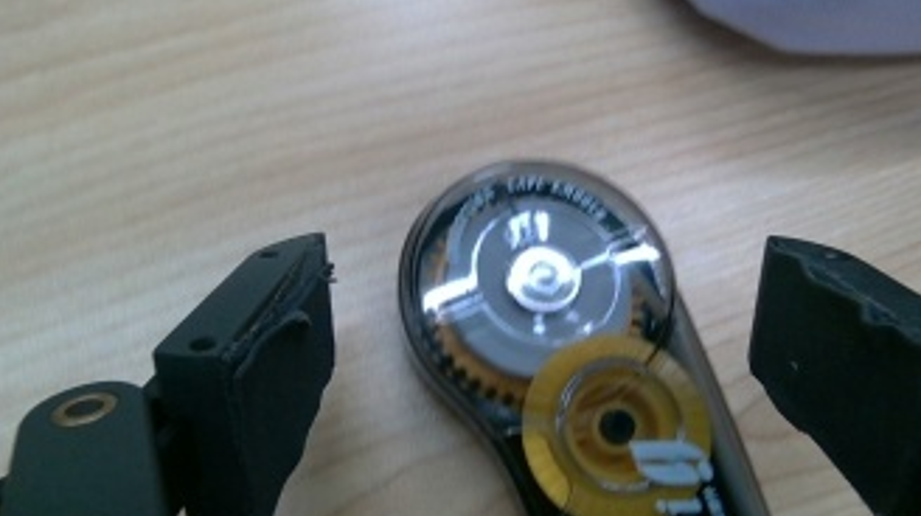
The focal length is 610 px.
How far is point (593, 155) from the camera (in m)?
0.135
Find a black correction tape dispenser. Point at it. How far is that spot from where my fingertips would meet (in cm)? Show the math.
Where the fingertips would meet: at (537, 274), depth ≈ 11.2 cm
Black correction tape dispenser: at (560, 354), depth ≈ 9.0 cm
Forward = object depth − fingertip depth = 9.0 − 11.2 = -2.2 cm
Right of the fingertips ≈ 0.1 cm
Down from the fingertips ≈ 1.1 cm
Distance = √(forward² + right² + down²) = √((-2.2)² + 0.1² + 1.1²) = 2.5 cm
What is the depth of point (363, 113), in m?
0.135
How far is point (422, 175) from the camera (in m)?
0.130
